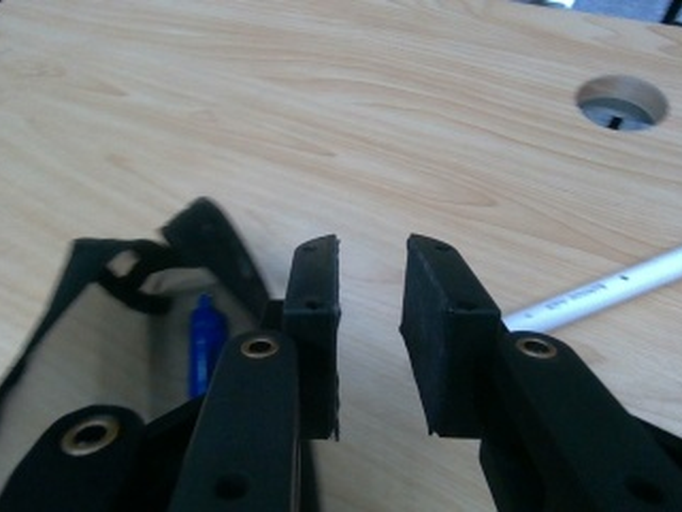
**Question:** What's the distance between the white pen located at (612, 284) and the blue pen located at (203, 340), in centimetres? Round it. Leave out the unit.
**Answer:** 19

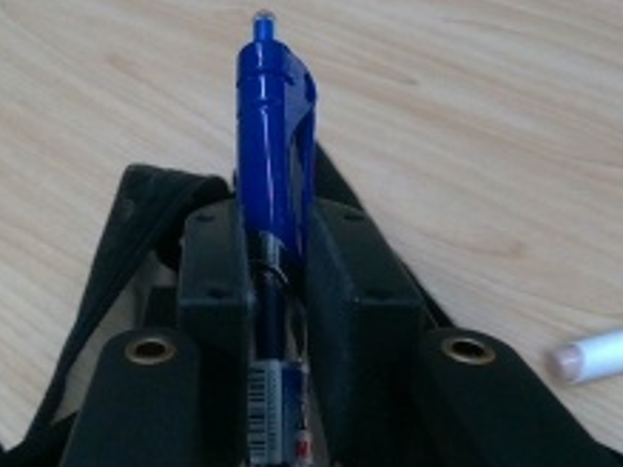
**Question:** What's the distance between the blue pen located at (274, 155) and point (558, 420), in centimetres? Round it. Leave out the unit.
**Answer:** 6

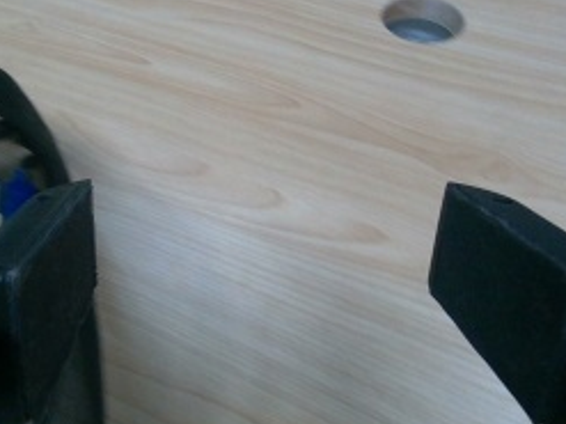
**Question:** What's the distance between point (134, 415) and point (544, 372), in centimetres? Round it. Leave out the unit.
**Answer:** 15

